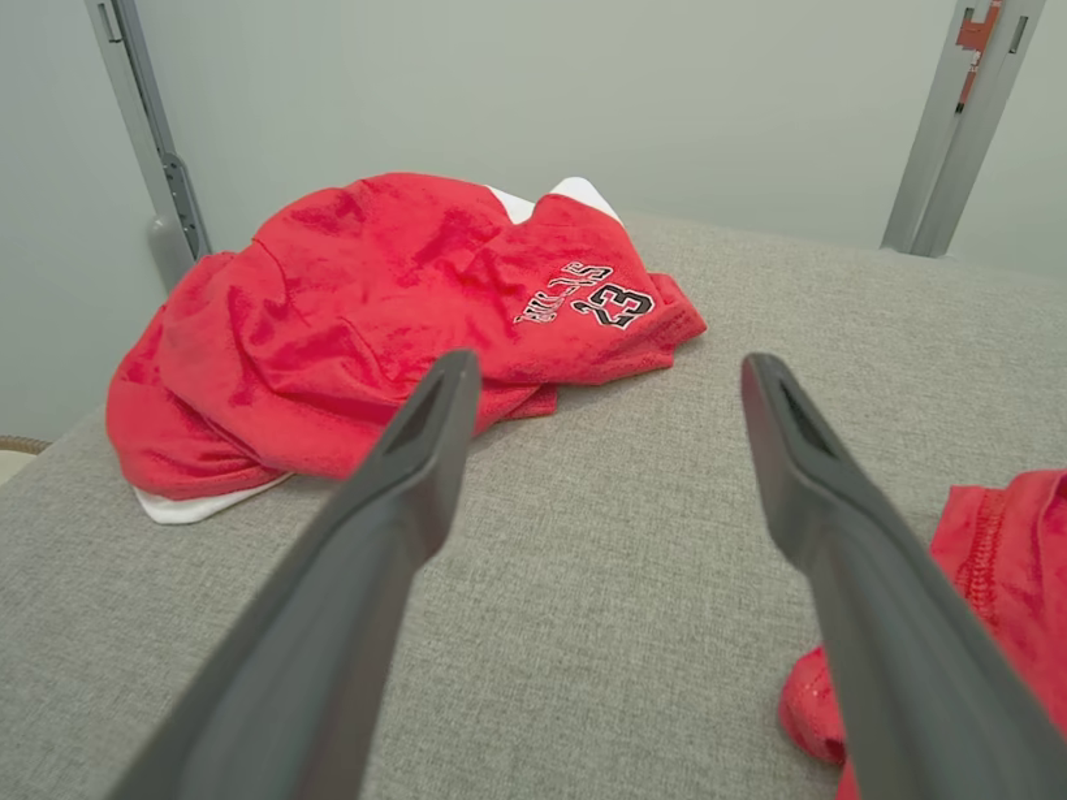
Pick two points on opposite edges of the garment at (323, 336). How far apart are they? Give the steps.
Real size ≈ 24.3 cm
Opposite edges: (106, 403), (630, 242)
Size in pixels = √((630 − 106)² + (403 − 242)²) = 548 px
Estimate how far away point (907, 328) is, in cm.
33.8
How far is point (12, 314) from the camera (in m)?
0.55
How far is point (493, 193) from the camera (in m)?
0.40
